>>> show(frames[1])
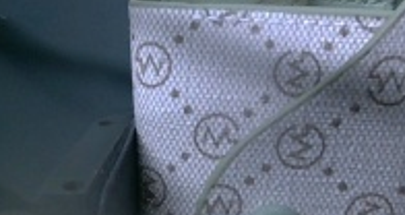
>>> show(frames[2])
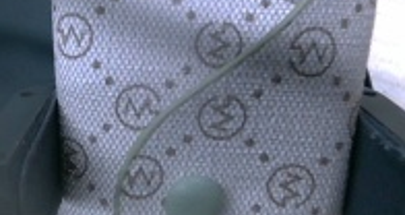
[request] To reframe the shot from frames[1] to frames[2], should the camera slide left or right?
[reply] right
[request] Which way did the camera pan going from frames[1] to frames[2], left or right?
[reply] right
